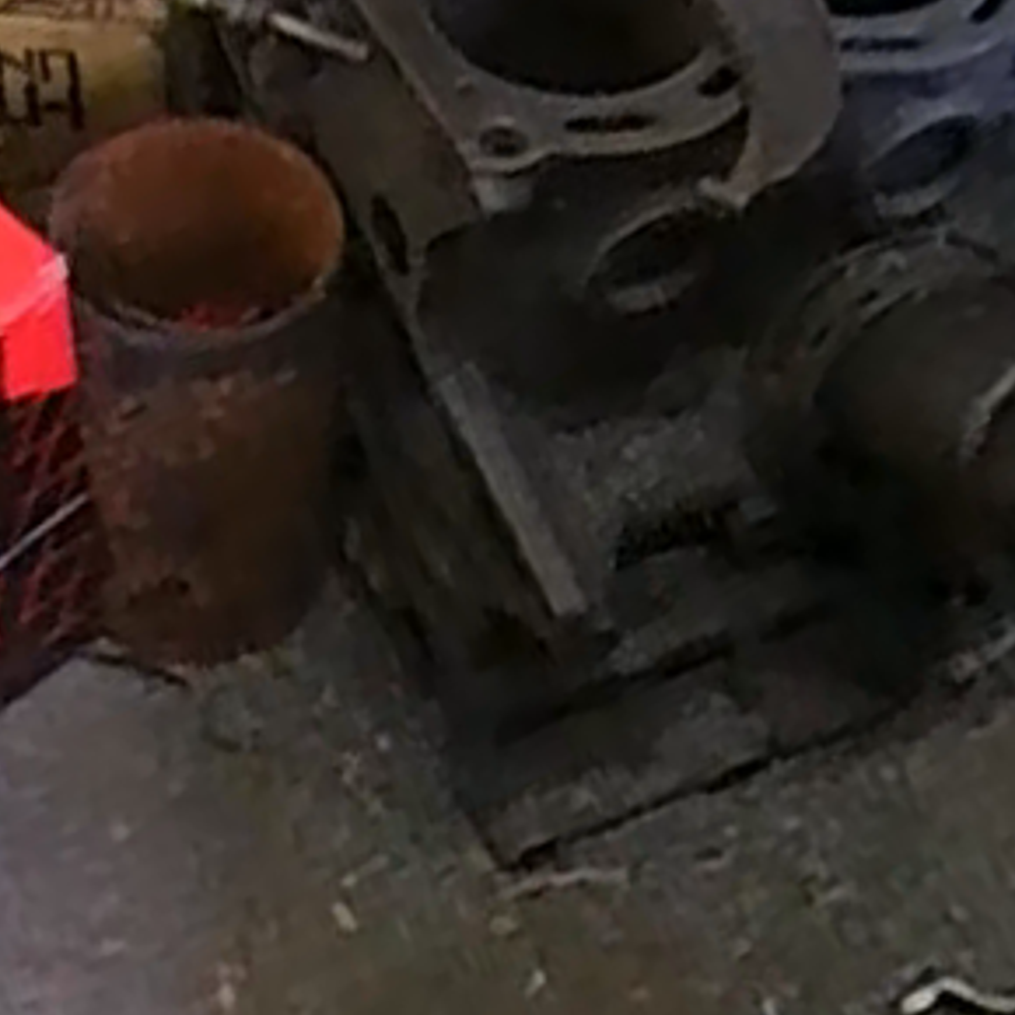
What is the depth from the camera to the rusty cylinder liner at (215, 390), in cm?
75.1
